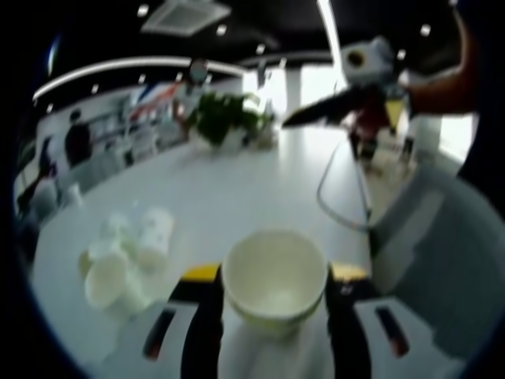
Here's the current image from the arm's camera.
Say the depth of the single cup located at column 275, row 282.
3.7in
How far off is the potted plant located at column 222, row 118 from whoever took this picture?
24.9in
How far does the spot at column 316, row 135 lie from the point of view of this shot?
46.8in
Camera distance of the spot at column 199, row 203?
15.0in
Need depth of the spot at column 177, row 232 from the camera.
11.2in
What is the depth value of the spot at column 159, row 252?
7.6in
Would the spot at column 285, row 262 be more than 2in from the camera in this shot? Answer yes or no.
Yes
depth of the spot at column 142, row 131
82.3in
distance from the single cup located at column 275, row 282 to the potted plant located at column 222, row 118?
26.9in
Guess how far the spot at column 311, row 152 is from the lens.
29.3in
